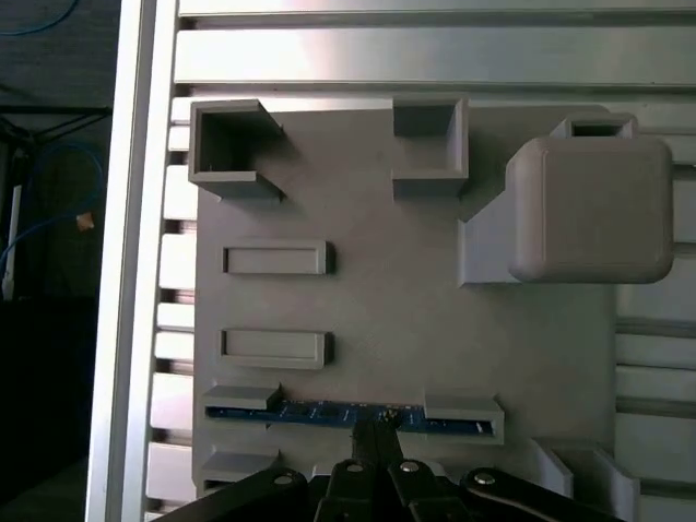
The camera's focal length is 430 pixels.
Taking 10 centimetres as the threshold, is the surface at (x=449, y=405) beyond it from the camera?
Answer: Yes.
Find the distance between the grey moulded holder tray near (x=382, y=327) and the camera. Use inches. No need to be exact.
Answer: 9 inches.
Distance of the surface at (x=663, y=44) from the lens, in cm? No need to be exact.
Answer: 22 centimetres.
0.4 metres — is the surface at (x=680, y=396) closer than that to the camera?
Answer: Yes.
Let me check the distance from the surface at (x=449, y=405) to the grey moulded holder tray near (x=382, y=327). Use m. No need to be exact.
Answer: 0.05 metres.
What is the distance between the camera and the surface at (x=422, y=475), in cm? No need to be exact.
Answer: 11 centimetres.
